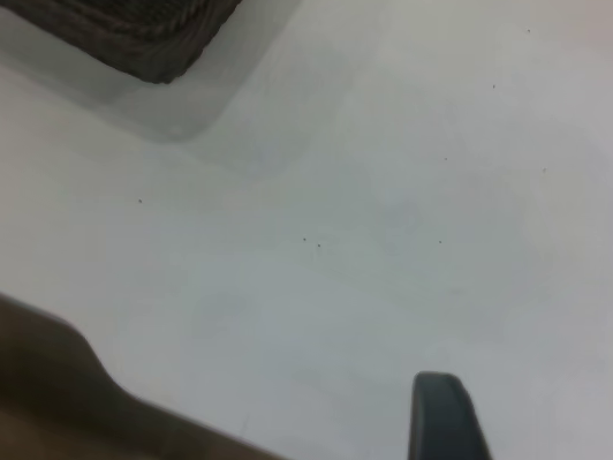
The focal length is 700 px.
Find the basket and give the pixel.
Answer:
(141, 19)

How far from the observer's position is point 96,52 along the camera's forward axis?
0.402 m

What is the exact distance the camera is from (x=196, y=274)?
0.431m

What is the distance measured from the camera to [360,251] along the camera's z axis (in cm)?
44.8

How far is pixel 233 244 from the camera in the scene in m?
0.441

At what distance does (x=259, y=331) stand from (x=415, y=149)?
16.6cm

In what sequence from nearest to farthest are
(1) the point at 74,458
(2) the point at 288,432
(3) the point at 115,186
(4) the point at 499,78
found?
(2) the point at 288,432, (3) the point at 115,186, (4) the point at 499,78, (1) the point at 74,458

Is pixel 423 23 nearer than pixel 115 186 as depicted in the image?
No

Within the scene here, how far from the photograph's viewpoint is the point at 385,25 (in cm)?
51.8

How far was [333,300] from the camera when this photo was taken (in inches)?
17.09

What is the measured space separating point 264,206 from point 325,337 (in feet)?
0.308

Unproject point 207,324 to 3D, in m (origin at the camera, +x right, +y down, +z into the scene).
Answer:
(-0.059, 0.057, 0.420)

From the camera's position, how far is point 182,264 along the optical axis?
17.04 inches

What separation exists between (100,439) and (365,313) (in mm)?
974

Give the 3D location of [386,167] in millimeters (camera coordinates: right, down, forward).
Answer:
(54, -42, 473)

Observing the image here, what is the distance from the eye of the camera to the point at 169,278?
0.428 metres

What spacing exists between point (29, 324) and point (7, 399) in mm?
947

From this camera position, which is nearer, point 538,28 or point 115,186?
point 115,186
